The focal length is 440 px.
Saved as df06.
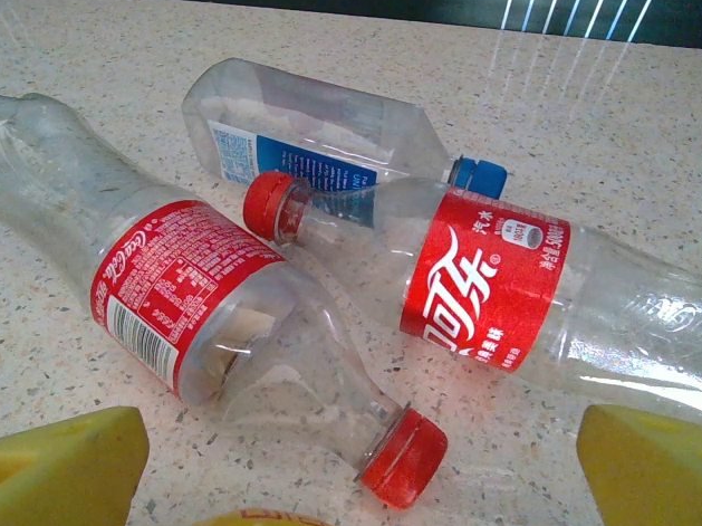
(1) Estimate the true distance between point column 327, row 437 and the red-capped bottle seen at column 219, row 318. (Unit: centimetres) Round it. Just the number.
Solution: 6
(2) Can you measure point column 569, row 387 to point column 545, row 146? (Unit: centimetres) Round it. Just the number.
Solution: 18
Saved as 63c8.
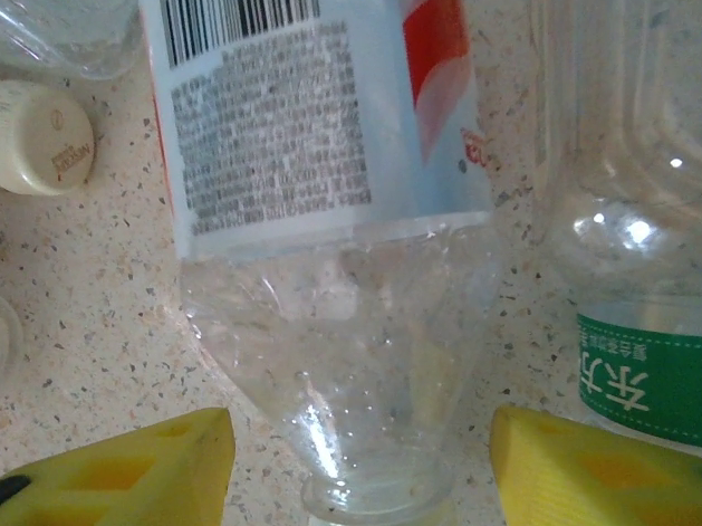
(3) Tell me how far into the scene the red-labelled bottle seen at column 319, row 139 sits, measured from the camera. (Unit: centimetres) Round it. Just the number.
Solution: 7
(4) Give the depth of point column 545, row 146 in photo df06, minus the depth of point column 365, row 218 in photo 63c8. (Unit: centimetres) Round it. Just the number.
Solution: 22
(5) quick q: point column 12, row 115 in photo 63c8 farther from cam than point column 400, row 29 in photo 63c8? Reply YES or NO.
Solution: YES.
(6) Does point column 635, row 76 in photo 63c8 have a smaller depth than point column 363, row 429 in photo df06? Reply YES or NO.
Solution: YES.
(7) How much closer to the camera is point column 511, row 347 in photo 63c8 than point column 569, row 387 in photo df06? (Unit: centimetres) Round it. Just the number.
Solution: 4
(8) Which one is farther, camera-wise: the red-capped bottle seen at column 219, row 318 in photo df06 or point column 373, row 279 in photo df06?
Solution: point column 373, row 279 in photo df06
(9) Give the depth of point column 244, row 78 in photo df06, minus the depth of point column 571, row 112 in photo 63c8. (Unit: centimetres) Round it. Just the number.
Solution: 11
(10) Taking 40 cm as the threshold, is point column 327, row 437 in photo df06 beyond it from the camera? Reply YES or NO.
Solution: NO.
